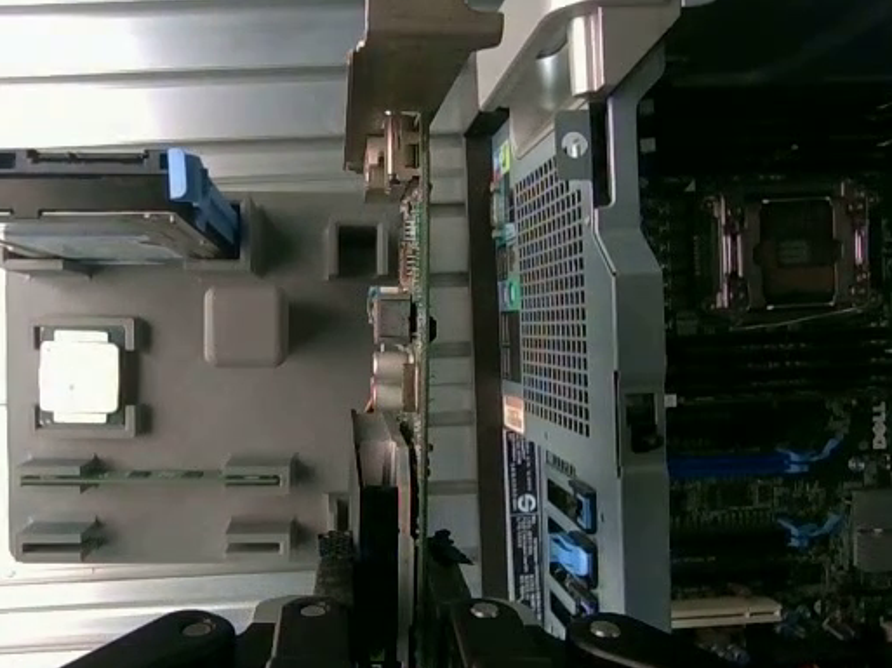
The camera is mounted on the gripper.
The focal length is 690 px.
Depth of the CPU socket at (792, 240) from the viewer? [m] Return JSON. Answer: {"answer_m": 0.38}
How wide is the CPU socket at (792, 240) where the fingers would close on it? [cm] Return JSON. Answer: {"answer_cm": 9}
